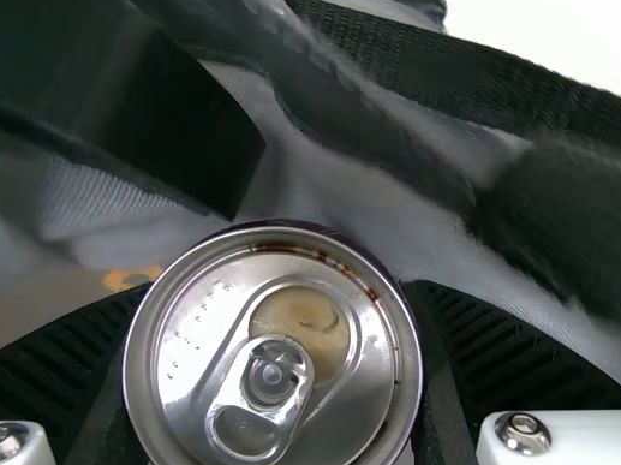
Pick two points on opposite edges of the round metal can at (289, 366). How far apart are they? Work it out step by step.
Physical size ≈ 5.2 cm
Endpoints: (136, 428), (411, 318)
Size in the image = √((411 − 136)² + (428 − 318)²) = 296 px
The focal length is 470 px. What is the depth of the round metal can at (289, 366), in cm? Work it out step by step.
Depth = focal length × physical size / size in the image = 470 × 5.2 / 296 = 8.3 cm
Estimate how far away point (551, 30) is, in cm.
30.3
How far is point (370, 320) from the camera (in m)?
0.087
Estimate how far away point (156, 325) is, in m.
0.085
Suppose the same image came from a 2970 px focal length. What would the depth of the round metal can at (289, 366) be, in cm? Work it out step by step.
Depth = focal length × physical size / size in the image = 2970 × 5.2 / 296 = 52.2 cm
